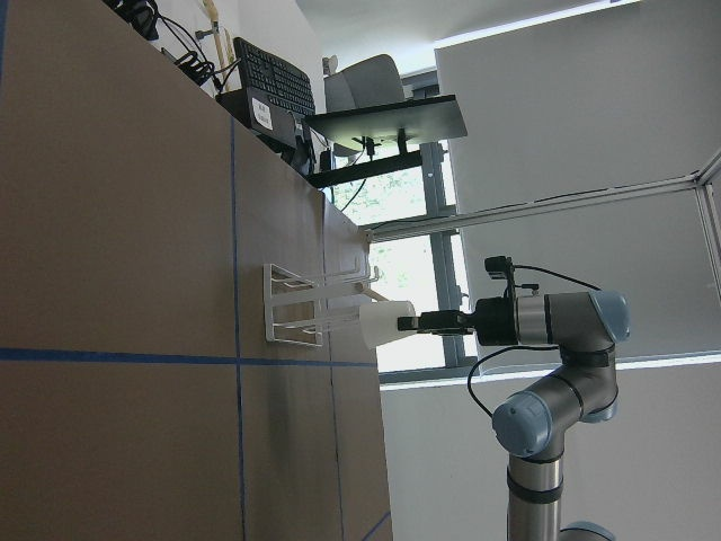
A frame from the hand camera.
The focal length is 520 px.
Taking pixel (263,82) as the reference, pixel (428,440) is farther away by 129 cm.
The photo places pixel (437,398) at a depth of 253 cm.
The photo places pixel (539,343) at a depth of 76 cm.
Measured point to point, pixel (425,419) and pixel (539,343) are 187 cm apart.
